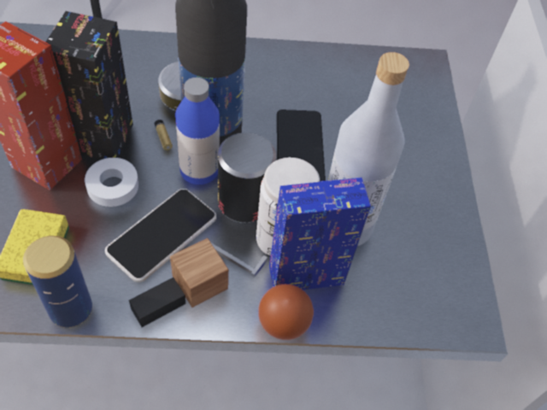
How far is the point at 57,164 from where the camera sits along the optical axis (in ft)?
2.930

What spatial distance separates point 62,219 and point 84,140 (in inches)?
5.03

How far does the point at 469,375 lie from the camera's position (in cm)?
119.1

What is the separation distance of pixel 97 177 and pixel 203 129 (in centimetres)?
17.7

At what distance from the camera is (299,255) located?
769mm

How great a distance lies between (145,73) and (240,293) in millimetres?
418

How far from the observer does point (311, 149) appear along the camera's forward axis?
0.971 m

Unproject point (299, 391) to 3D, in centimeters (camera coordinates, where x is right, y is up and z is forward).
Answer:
(5.7, -41.1, 144.1)

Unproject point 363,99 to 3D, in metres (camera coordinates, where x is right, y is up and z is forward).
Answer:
(0.145, 0.169, 1.049)

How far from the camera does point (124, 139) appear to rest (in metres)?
0.959

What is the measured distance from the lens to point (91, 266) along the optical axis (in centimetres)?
84.5

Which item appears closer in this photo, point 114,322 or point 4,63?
point 4,63

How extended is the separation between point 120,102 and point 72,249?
27.4cm

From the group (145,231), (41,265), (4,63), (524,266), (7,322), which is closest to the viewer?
(41,265)

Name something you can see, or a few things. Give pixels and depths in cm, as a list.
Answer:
- box (34,109): 79.5 cm
- hex key (242,264): 85.3 cm
- can (243,174): 81.0 cm

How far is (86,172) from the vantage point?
35.63 inches

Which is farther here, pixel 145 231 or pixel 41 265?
pixel 145 231

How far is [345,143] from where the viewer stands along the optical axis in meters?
0.744
